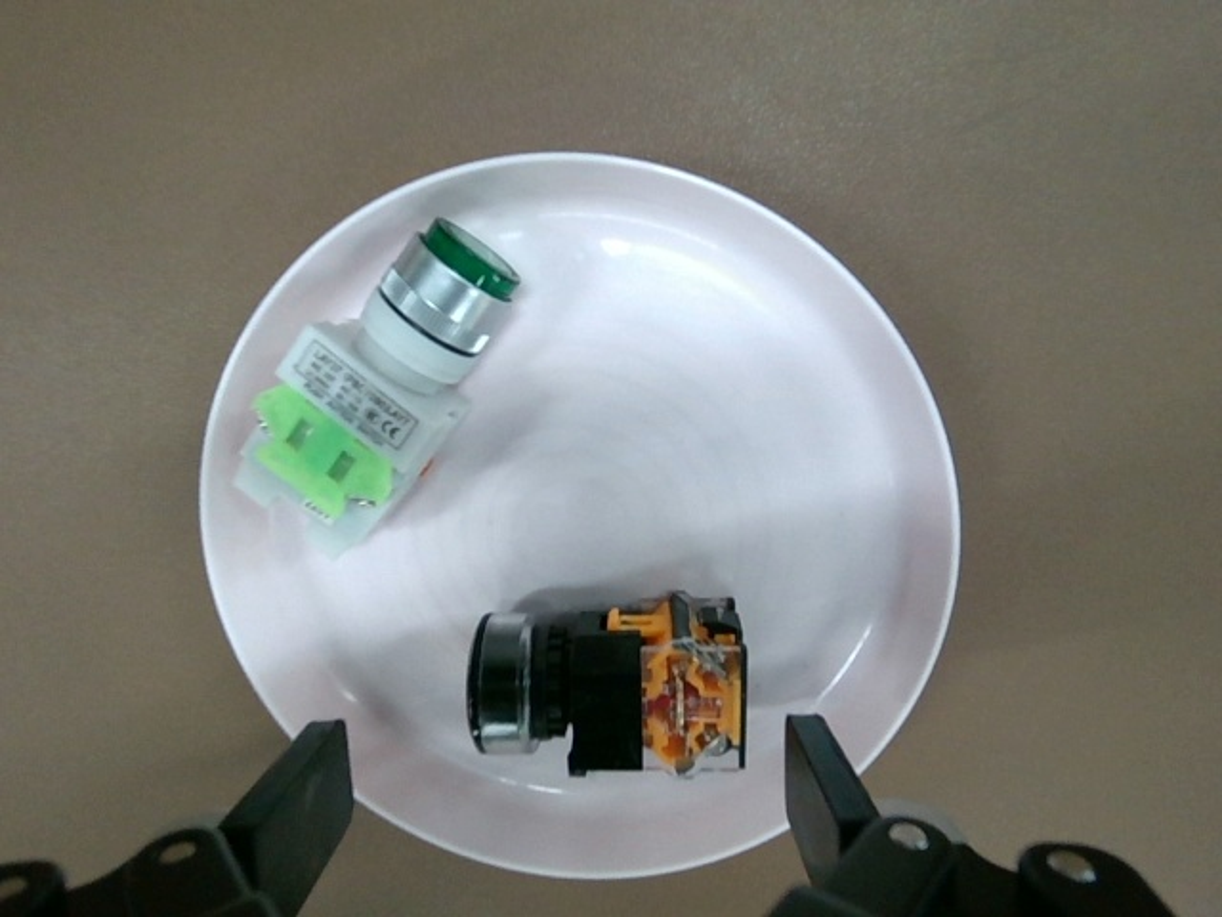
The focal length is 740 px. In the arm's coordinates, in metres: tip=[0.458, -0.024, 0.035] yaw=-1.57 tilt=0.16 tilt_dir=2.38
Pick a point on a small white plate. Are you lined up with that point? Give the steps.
Small white plate: at (701, 419)
Spot straight below the gripper: (575, 700)
Error right in the image ≈ 0.029 m
Error up in the image ≈ 0.063 m
Image right, in the arm's axes = (cos(yaw), sin(yaw)) = (cos(-1.57), sin(-1.57)) = (0.001, -1.000)
Image up, in the arm's axes = (-sin(yaw), cos(yaw)) = (1.000, 0.001)
Move = error right · image right + error up · image up = 0.029 · (0.001, -1.000) + 0.063 · (1.000, 0.001) = (0.063, -0.029) m
New position = tip + move = (0.458, -0.024) + (0.063, -0.029) = (0.521, -0.053) m
Length of the move = √(0.063² + (-0.029)²) = 0.069 m
Lined up (within 0.02 m)? 0.069 ≥ 0.02, so no
